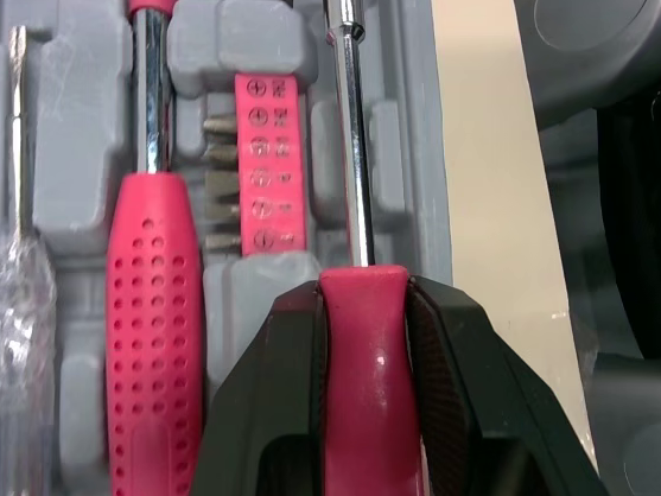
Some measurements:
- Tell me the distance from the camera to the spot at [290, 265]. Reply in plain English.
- 11.0 centimeters.
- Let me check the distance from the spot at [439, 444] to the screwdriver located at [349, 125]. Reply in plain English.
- 7.5 centimeters
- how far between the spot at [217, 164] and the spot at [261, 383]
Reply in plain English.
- That's roughly 7.2 centimeters.
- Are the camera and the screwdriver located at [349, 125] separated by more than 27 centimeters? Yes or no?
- no
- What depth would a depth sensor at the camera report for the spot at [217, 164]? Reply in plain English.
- The camera is 12.0 centimeters from the spot at [217, 164].
